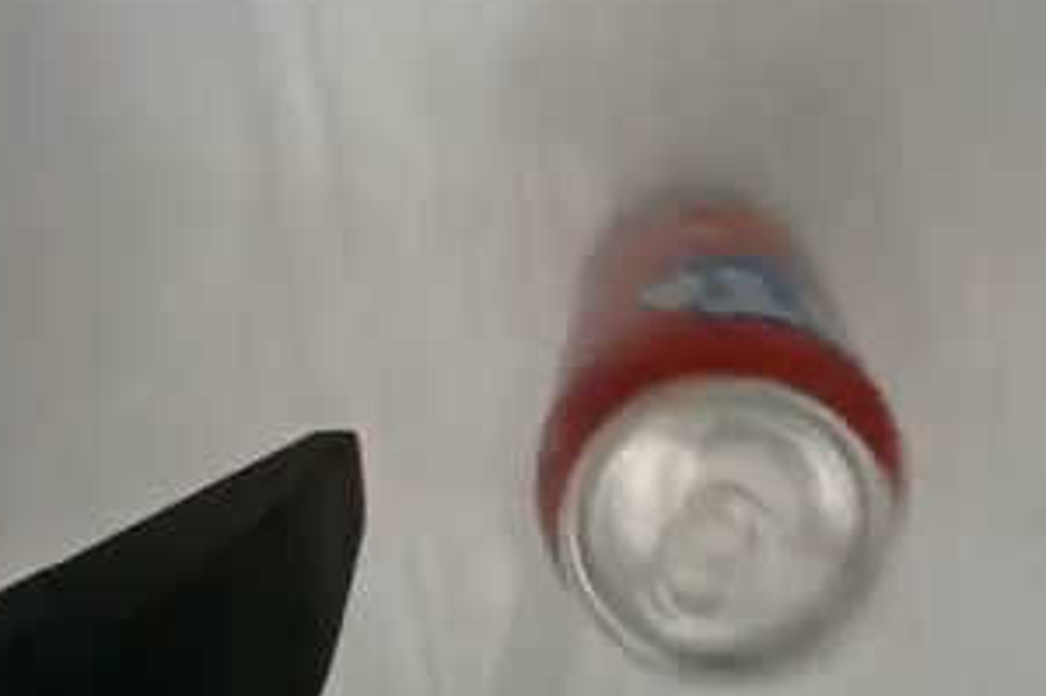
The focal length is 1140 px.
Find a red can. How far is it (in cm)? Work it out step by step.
Pixel: (718, 459)
Endpoints: (548, 533), (851, 358)
Size in the image = sqrt((851 - 548)^2 + (533 - 358)^2) = 350 px
Physical size ≈ 5.7 cm
Depth = focal length * physical size / size in the image = 1140 * 5.7 / 350 = 18.6 cm
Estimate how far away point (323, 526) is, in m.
0.097
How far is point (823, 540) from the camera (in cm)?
18.2
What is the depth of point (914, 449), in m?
0.311
